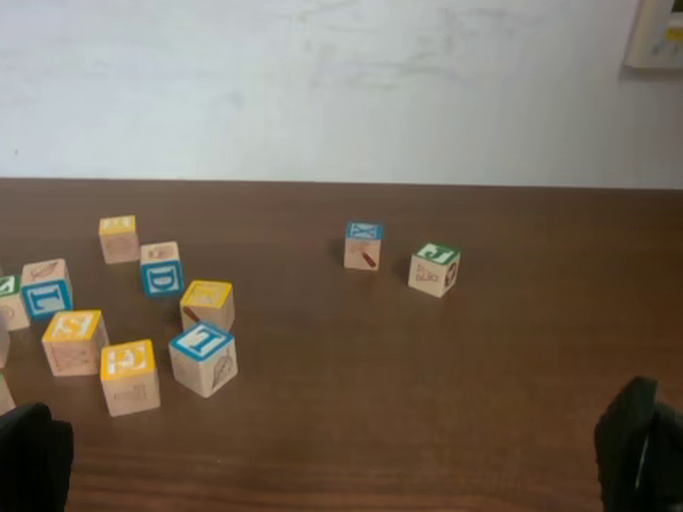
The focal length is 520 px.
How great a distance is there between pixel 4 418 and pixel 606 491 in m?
0.103

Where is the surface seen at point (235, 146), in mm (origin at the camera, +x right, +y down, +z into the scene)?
(-127, -130, 611)

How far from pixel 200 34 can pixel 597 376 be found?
49.0 centimetres

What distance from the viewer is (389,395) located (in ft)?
1.110

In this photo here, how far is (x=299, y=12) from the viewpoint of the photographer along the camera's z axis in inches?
21.20

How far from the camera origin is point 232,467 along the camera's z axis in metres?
0.286

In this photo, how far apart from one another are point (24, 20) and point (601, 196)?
676 millimetres

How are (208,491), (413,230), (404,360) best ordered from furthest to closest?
(413,230) > (404,360) > (208,491)

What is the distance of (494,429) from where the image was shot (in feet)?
1.046

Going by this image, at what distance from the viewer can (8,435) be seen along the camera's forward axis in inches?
2.90

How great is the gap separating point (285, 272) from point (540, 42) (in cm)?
37.2

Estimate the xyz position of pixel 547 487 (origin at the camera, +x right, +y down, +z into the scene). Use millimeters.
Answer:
(110, 124, 288)

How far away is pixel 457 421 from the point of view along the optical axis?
323 millimetres

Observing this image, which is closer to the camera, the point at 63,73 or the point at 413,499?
the point at 413,499

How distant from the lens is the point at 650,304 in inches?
17.36

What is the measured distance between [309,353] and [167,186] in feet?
1.107

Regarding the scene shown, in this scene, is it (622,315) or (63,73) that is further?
(63,73)

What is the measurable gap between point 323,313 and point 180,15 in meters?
0.360

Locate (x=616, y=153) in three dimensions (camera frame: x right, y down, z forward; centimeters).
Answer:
(32.3, -12.2, 63.0)

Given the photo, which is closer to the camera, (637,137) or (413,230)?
(413,230)

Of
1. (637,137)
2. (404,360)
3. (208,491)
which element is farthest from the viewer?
(637,137)

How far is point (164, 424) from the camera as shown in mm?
308

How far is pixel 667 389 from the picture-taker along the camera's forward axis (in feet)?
1.172
